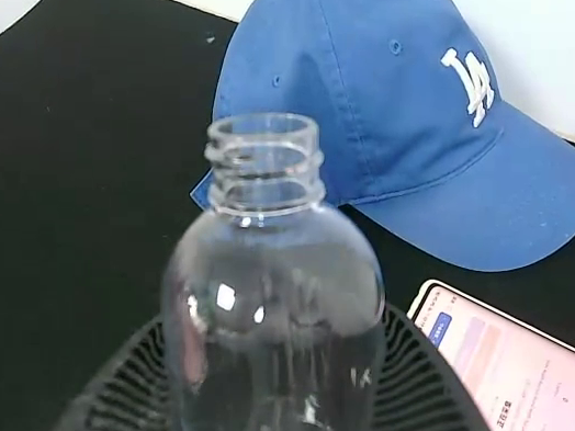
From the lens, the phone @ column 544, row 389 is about 0.256 metres away.
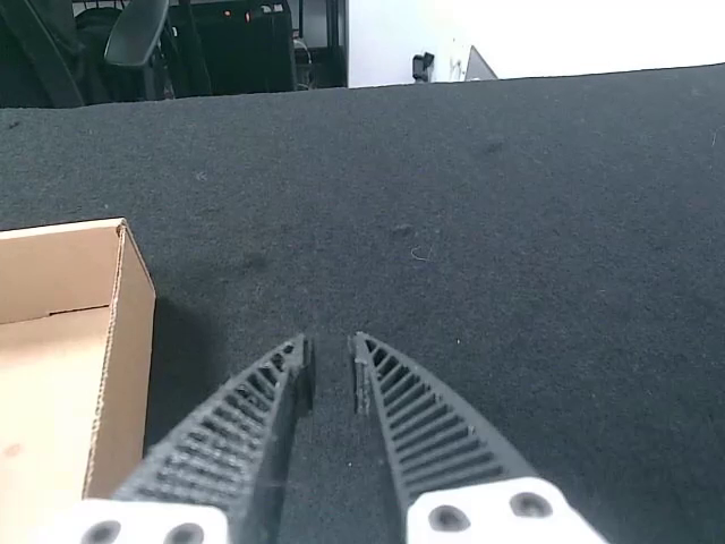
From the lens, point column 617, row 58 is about 0.810 metres away.
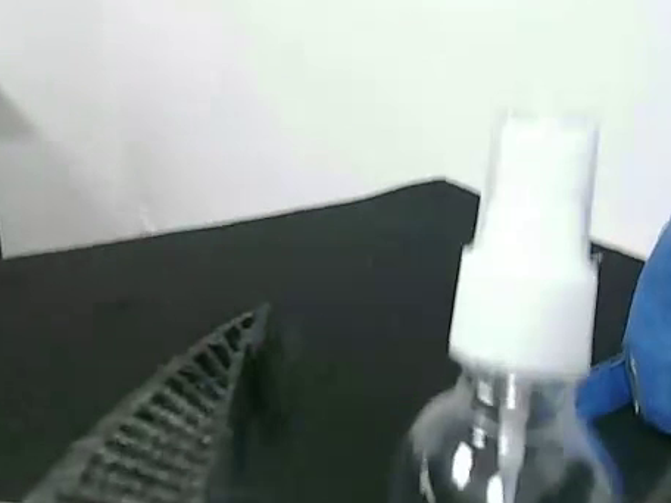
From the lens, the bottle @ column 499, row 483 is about 0.109 metres away.
